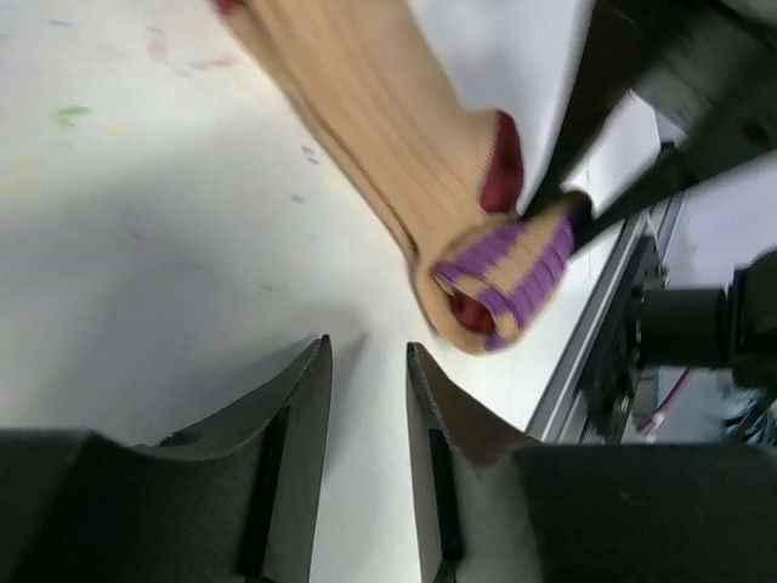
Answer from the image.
from the fingertips, is the sock under 0.06m away
Return a boolean.
False

